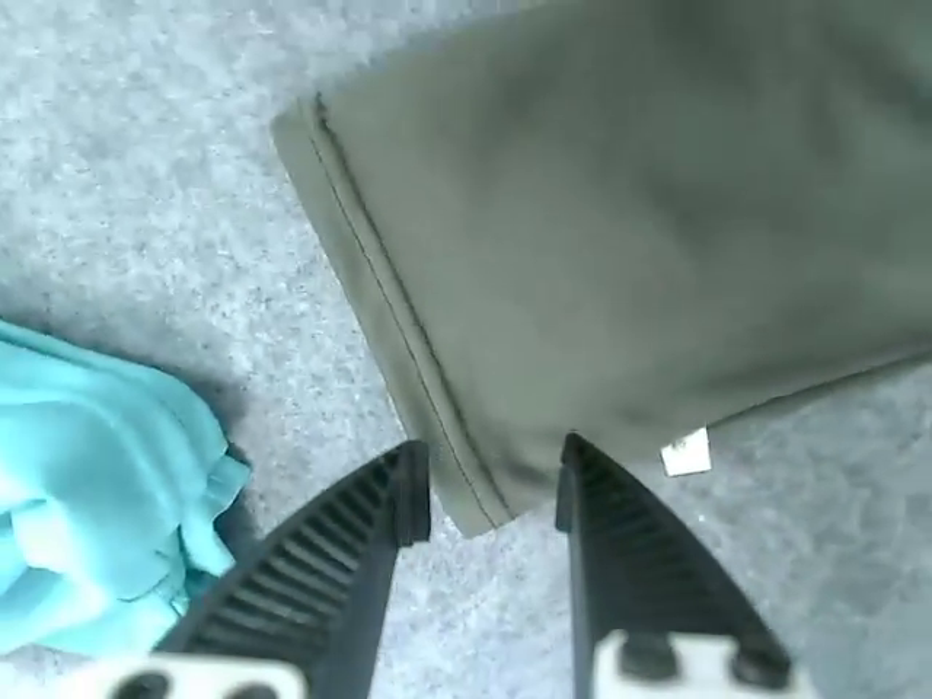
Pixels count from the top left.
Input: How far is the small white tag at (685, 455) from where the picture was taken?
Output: I'd estimate 23cm.
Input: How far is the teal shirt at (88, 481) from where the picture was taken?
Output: I'd estimate 20cm.
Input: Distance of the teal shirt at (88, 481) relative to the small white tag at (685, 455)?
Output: Estimated: 19cm.
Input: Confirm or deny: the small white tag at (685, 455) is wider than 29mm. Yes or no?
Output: No
